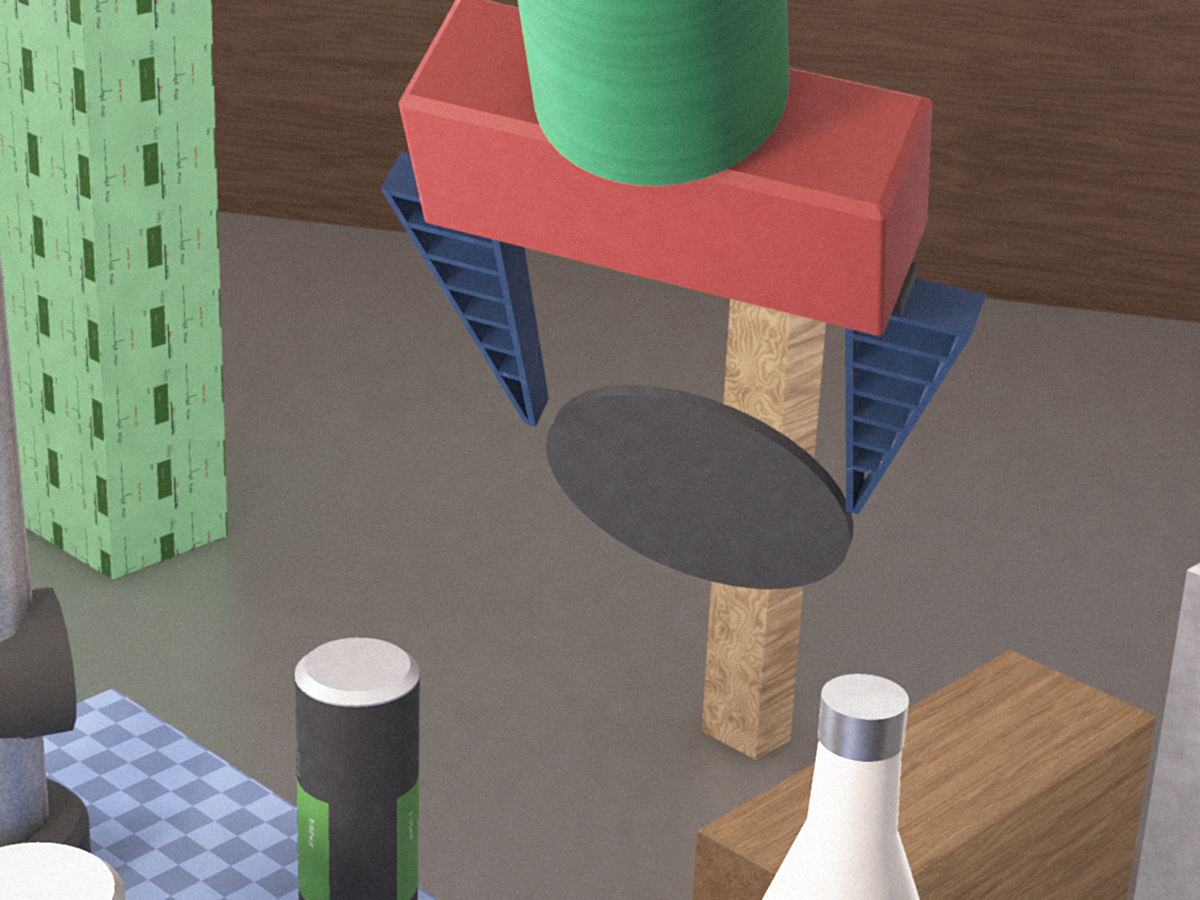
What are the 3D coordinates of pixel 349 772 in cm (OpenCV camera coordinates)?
(-10.6, 13.6, 102.1)

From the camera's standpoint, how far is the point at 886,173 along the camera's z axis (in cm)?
59.8

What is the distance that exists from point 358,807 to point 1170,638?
2.260 meters

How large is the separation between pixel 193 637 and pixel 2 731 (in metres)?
2.011

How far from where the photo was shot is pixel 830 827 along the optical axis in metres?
0.841

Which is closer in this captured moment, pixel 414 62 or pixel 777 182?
pixel 777 182

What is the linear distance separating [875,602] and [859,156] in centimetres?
261.1

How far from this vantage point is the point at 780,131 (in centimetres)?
60.8

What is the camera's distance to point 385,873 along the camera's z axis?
1.048 meters

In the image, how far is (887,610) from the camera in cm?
316.2

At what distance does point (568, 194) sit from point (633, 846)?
208.7 centimetres

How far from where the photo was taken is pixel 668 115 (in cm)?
57.6

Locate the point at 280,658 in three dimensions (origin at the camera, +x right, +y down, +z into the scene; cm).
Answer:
(-39.6, 25.8, 299.1)

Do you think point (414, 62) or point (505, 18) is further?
point (414, 62)

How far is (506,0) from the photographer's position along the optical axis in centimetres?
414.5

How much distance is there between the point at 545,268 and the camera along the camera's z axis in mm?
4231

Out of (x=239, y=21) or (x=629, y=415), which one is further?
(x=239, y=21)
